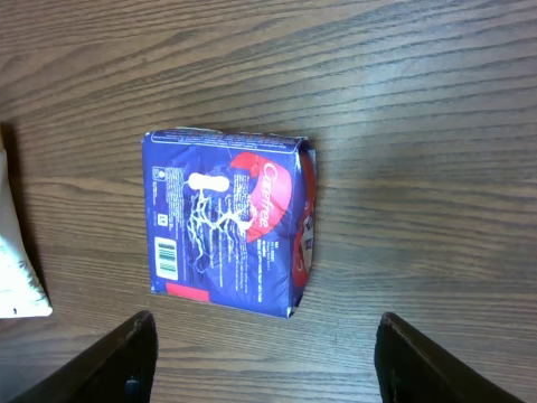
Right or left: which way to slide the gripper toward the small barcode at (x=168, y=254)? left
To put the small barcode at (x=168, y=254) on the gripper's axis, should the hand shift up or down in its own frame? down
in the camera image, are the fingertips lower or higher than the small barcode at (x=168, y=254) lower
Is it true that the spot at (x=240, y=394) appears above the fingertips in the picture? no
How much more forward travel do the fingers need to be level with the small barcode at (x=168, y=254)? 15.7 cm
